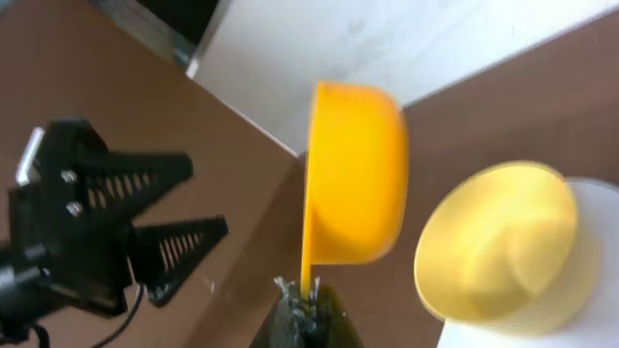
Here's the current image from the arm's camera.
the camera and the surface at 69,341 less than 30 centimetres apart? Reply YES or NO.
NO
How far from the camera would you say the surface at 73,105 is? Tell me briefly.
About 89.2 centimetres from the camera.
What depth would a depth sensor at the camera report for the surface at 333,21? Tell me briefly.
Close to 62.7 centimetres.
Along the viewing direction, how far away is the surface at 288,77? Tell me briefly.
Approximately 82.0 centimetres.
Find the distance between the surface at 350,221 and the camera. Tell me briefly.
Somewhere near 10.1 centimetres.
